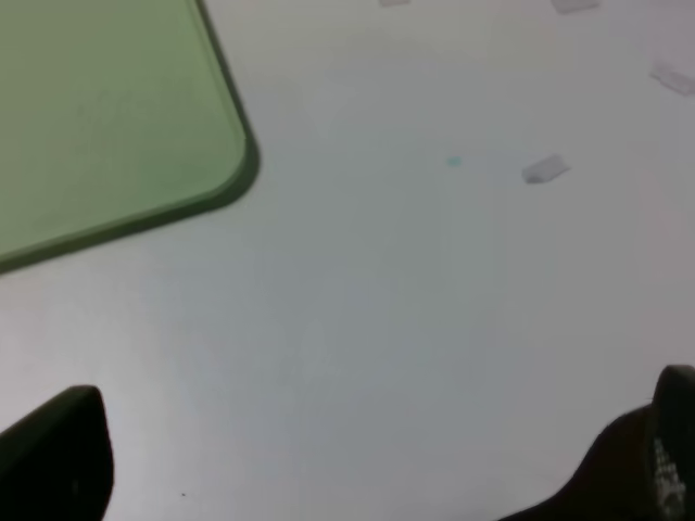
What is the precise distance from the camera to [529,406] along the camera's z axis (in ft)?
1.110

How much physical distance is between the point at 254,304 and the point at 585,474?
0.612 feet

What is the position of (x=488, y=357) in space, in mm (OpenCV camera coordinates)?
(74, 53, 347)

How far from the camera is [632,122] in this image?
405 millimetres

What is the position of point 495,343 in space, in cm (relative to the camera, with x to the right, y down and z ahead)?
(7.9, 4.6, 35.0)

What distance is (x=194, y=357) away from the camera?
0.343 m

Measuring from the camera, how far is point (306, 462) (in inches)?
12.78

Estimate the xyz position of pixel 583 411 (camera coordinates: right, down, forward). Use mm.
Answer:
(121, 79, 338)

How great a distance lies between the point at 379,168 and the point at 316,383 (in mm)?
132

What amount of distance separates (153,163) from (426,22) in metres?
0.196

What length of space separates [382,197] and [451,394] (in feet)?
0.387

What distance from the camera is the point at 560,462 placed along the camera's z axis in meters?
0.329

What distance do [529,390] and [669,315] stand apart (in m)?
0.090

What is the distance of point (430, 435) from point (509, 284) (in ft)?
0.307

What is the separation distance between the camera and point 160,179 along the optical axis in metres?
0.379

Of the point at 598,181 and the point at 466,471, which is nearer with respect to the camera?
the point at 466,471

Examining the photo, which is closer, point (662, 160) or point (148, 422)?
point (148, 422)

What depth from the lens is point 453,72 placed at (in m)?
0.416

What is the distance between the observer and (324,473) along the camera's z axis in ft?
1.059

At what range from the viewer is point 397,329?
13.85 inches
